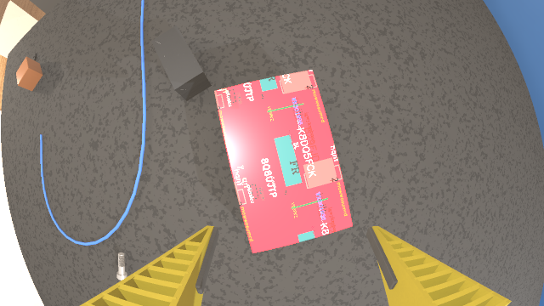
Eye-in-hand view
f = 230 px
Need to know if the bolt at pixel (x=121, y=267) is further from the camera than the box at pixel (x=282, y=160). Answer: yes
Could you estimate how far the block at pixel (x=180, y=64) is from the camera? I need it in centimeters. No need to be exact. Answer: It's 18 centimeters away.
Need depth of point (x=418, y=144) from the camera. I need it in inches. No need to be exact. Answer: The camera is 9 inches from point (x=418, y=144).
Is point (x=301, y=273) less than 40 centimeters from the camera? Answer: yes
